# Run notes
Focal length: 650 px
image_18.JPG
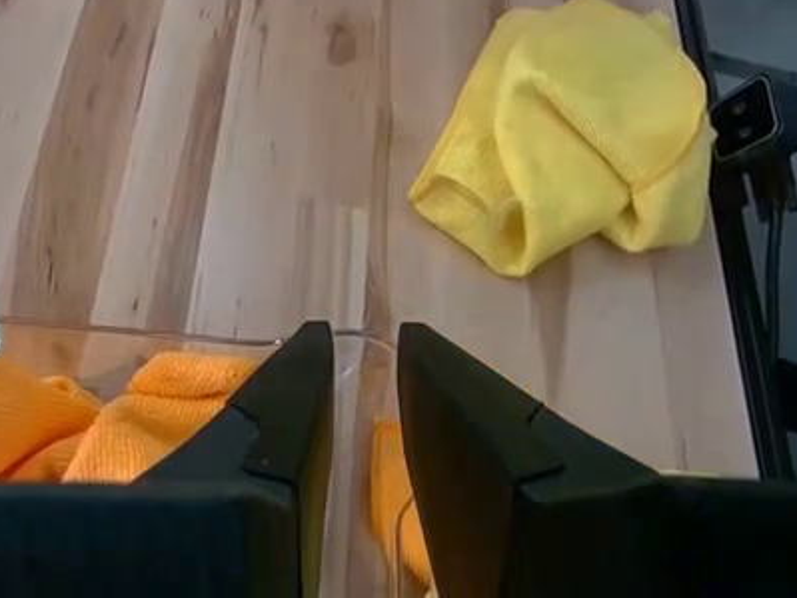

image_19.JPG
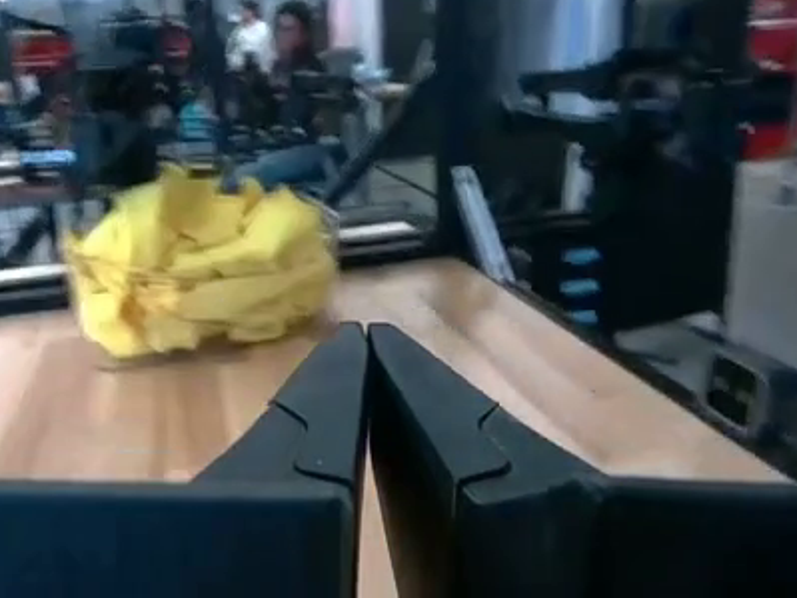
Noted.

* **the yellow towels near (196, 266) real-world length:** 255 mm
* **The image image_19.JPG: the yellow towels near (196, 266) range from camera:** 565 mm
